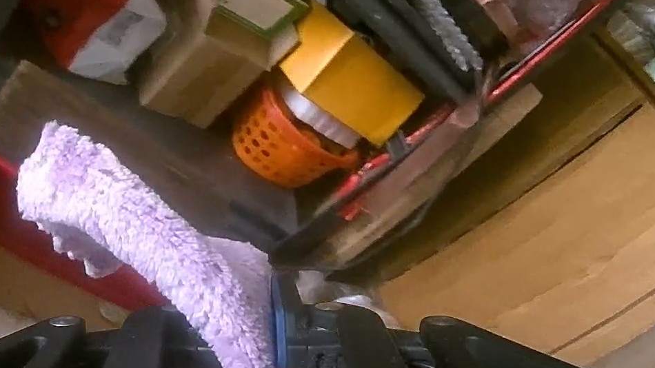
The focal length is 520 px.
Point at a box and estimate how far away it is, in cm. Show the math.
Pixel: (334, 67)
Edge pixels: (321, 108), (371, 48)
Size in the image = sqrt((371 - 321)**2 + (108 - 48)**2) = 78 px
Physical size ~ 11.0 cm
Distance from the camera = focal length * physical size / size in the image = 520 * 11.0 / 78 = 73.3 cm
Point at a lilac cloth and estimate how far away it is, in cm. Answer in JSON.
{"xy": [101, 214], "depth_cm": 9.8}
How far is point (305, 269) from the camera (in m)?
0.823
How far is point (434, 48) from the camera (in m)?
0.596
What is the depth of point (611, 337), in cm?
56.0
